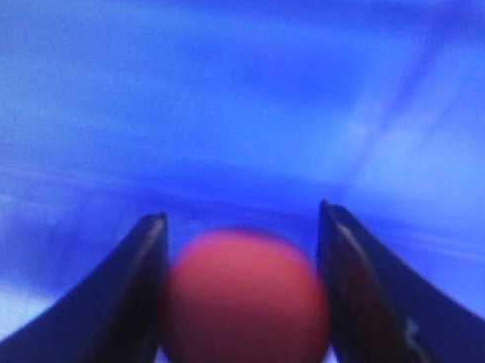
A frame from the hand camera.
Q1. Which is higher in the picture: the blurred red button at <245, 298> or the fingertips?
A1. The fingertips

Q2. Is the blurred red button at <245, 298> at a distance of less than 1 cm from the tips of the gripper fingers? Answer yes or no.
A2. No

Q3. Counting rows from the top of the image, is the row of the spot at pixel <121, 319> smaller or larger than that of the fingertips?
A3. Larger

